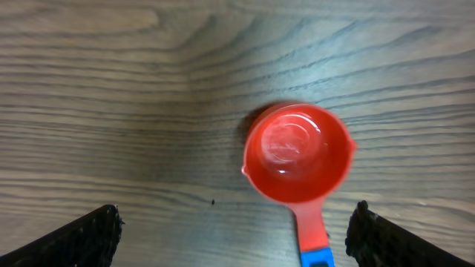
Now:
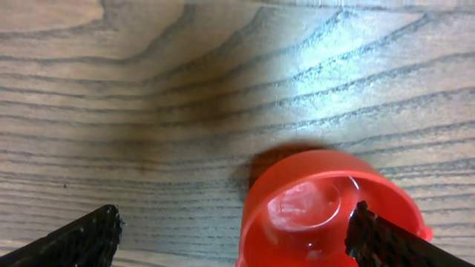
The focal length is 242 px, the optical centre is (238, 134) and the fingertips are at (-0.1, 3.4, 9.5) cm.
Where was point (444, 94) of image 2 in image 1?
[372, 70]
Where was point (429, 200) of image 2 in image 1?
[367, 141]
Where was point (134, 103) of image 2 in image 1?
[175, 77]
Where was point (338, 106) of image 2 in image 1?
[306, 78]
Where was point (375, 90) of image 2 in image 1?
[328, 67]
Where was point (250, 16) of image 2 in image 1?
[249, 23]
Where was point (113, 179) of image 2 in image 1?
[157, 130]
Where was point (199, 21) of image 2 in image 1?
[218, 25]
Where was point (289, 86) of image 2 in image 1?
[274, 65]
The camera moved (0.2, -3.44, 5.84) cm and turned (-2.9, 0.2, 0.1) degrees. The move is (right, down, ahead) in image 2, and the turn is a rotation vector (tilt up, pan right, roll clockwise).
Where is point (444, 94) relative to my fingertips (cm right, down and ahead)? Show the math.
In image 1: (372, 70)
Lens distortion: small
Without the rotation = (372, 70) rotated by (2.9, -0.2, -0.1) degrees = (373, 57)
Shift in x = 373 - 444 = -71 px
Pixels from centre = 373 - 238 = 135 px
Depth = (focal length * move right - pixels from centre * move ahead) / shift = (242 * 0.2 - 135 * 5.84) / (-71) = (48.4 - 788.4) / (-71) = -740 / (-71) = 10.4 cm
Right of the camera = (x - centre x) * depth / focal length = (444 - 238) * 10.4 / 242 = 8.9 cm
Down from the camera = (y - centre y) * depth / focal length = (94 - 134) * 10.4 / 242 = -1.7 cm
Offset = (right, down, depth) - fingertips = (8.9, -1.7, 10.4) - (-0.1, 3.4, 9.5) = (9.0, -5.1, 0.9) cm
Would closing now pinch that exact spot? no
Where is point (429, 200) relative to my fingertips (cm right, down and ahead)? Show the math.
In image 1: (367, 141)
Lens distortion: small
Without the rotation = (367, 141) rotated by (2.9, -0.2, -0.1) degrees = (366, 129)
Shift in y = 129 - 200 = -71 px
Pixels from centre = 129 - 134 = -5 px
Depth = (focal length * move down - pixels from centre * move ahead) / shift = (242 * (-3.44) - (-5) * 5.84) / (-71) = (-832.48 - (-29.2)) / (-71) = -803.28 / (-71) = 11.3 cm
Right of the camera = (x - centre x) * depth / focal length = (429 - 238) * 11.3 / 242 = 8.9 cm
Down from the camera = (y - centre y) * depth / focal length = (200 - 134) * 11.3 / 242 = 3.1 cm
Offset = (right, down, depth) - fingertips = (8.9, 3.1, 11.3) - (-0.1, 3.4, 9.5) = (9.0, -0.3, 1.8) cm
Would closing now pinch that exact spot? no
